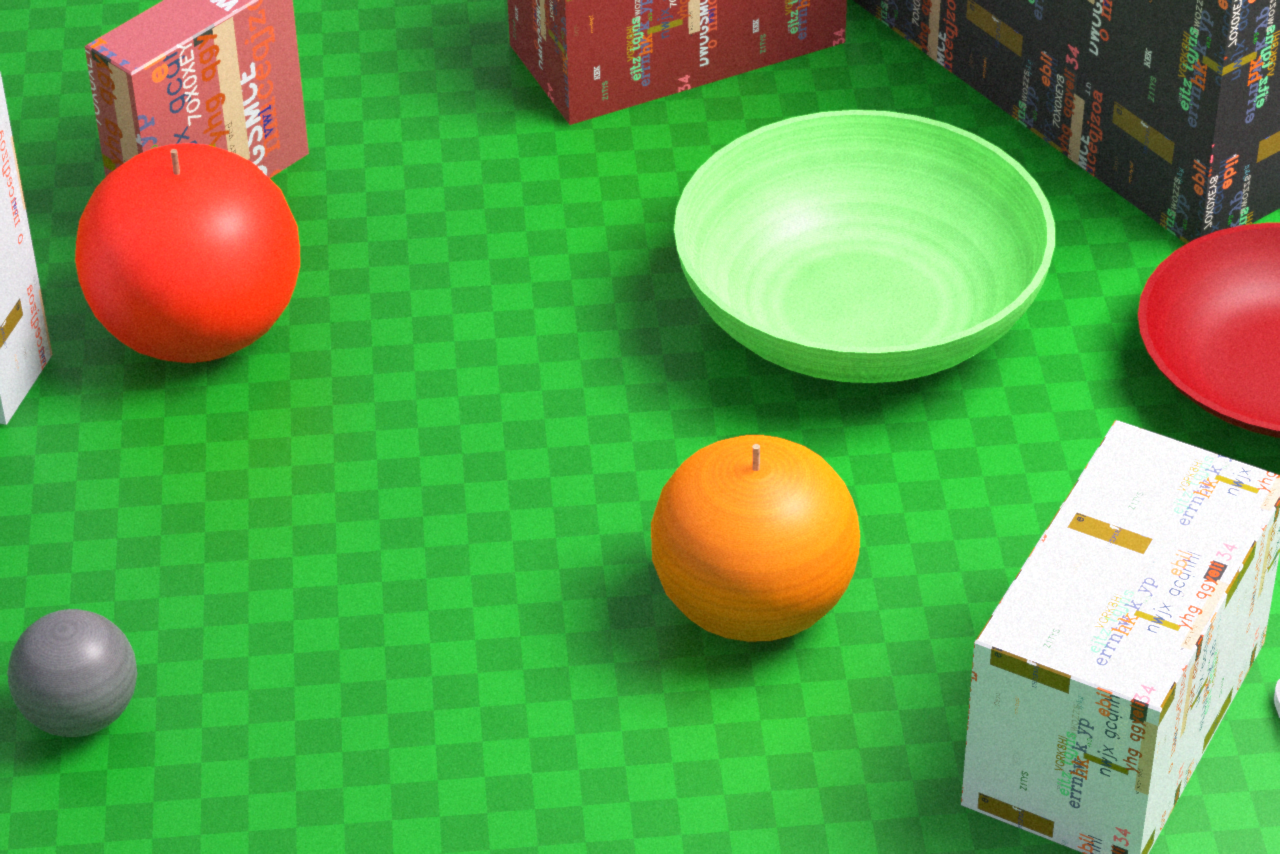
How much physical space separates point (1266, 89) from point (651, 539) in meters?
0.313

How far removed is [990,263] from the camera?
4.121ft

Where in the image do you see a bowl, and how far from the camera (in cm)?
(864, 243), 127.9 cm

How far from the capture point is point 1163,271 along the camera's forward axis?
1234 millimetres

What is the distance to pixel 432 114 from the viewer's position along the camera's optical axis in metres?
1.351

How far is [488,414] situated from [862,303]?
15.3 cm

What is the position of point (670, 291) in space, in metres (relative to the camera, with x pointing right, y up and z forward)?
(0.012, 0.053, 1.267)

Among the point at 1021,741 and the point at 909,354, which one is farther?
the point at 909,354

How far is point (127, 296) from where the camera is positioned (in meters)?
1.195

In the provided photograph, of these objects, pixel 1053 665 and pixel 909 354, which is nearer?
pixel 1053 665

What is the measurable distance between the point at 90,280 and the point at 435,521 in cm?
15.9

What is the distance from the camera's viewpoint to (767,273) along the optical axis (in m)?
1.266

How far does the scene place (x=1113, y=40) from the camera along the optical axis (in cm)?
126.4

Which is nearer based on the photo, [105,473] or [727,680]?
[727,680]

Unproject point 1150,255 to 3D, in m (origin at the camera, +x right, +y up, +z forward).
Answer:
(0.200, 0.067, 1.278)

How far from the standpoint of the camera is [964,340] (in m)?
1.183

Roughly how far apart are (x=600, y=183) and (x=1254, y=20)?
10.65 inches

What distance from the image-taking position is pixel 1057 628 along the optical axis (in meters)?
1.024
